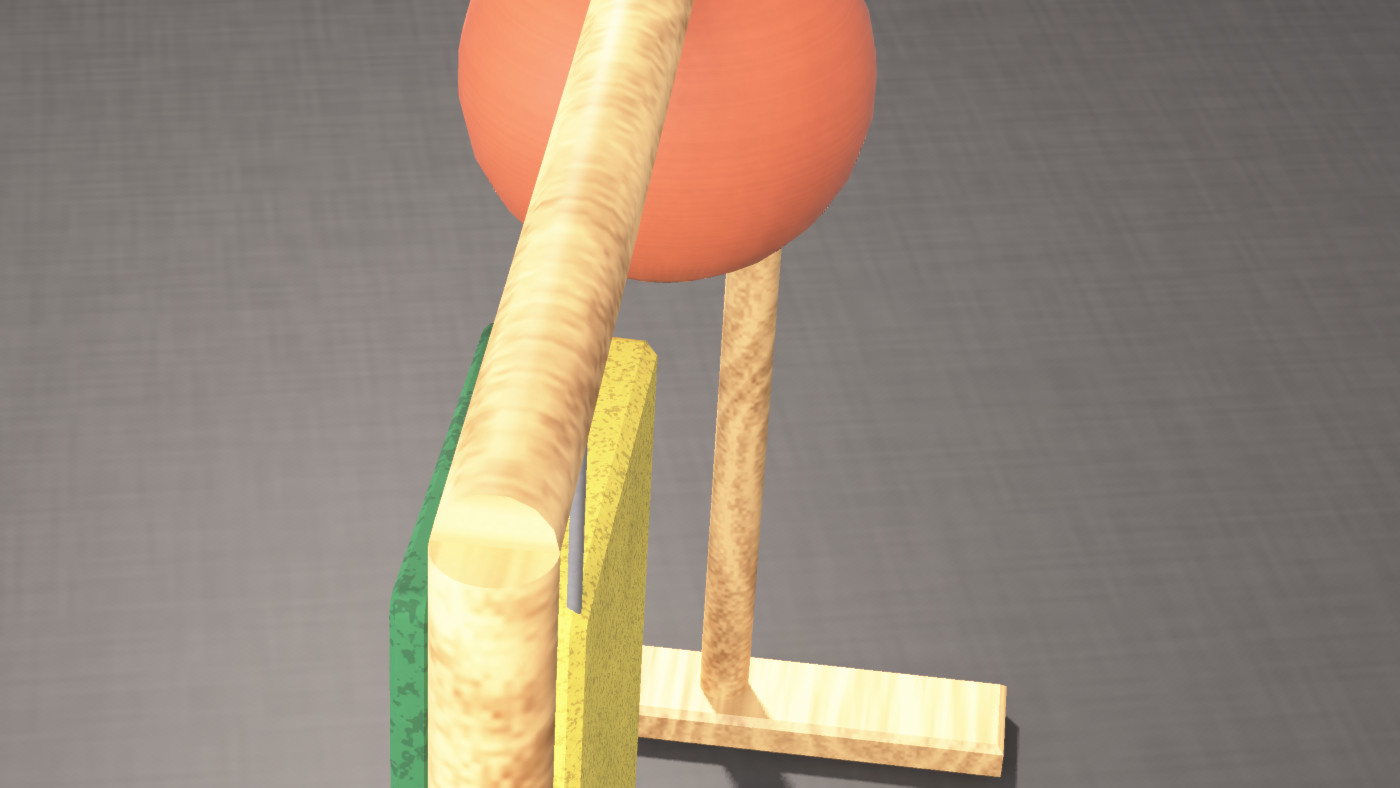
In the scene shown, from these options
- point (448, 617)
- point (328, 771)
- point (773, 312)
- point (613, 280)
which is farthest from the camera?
point (328, 771)

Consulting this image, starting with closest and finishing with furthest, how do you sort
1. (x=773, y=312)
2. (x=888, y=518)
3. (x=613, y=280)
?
1. (x=613, y=280)
2. (x=773, y=312)
3. (x=888, y=518)

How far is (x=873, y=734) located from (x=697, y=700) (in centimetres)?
5.0

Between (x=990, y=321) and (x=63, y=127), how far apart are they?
34.8 cm

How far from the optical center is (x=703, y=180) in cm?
47.3

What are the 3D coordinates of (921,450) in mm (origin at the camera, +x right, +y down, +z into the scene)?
(71, 18, 1007)

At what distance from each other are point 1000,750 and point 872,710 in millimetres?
38

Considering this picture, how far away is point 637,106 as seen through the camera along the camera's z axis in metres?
0.393

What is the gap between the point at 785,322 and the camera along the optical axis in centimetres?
106.4

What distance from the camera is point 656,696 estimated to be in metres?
0.883

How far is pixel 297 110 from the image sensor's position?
116.4cm

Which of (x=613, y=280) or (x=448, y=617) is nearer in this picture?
(x=448, y=617)

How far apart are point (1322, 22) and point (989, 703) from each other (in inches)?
18.69

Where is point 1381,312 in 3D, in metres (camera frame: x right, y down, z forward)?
(0.236, -0.028, 1.087)

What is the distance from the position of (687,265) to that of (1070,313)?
603 mm

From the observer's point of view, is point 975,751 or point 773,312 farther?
point 975,751

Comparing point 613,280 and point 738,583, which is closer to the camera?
point 613,280

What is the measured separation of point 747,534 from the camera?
85.0 cm

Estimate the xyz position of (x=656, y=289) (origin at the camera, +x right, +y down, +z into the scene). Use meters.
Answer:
(-0.015, -0.036, 1.077)

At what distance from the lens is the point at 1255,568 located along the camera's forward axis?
964 millimetres

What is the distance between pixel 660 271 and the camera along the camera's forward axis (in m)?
0.491

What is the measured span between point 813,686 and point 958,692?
4.1 cm

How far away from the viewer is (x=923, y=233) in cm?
111.5
